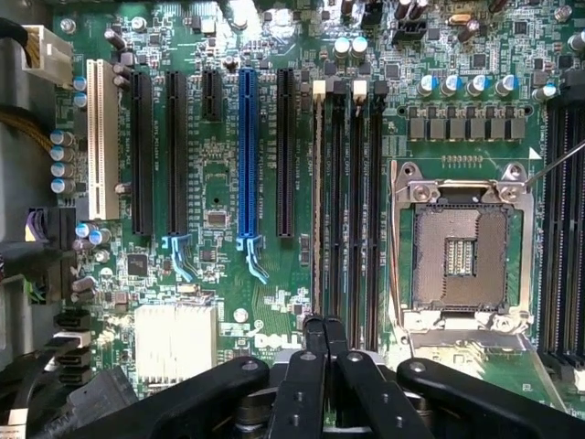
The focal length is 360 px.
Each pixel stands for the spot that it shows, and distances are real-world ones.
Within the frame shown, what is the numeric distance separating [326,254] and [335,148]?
0.058 meters

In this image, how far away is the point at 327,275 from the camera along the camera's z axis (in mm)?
200

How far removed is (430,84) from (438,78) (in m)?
0.012

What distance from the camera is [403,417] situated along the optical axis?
0.249 ft

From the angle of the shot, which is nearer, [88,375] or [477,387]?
[477,387]

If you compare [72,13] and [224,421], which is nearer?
[224,421]

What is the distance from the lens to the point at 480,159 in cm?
19.2

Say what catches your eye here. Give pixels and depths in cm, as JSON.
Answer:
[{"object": "board", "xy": [228, 229], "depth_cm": 20.4}, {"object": "socket", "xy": [462, 242], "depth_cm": 19.4}]

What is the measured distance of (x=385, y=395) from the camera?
0.085 meters

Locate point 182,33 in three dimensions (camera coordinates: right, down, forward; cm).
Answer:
(-6.2, -10.7, 20.0)

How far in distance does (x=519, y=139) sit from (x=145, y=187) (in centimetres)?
20.3

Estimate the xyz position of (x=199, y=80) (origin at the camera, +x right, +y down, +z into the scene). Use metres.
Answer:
(-0.052, -0.081, 0.201)

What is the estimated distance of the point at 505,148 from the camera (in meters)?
0.191

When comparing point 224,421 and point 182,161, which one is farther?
point 182,161

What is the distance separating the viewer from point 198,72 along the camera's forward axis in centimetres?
20.1

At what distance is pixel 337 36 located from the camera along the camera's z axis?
0.195 meters

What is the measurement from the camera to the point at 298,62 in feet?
0.647

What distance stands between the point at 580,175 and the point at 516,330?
0.089 meters
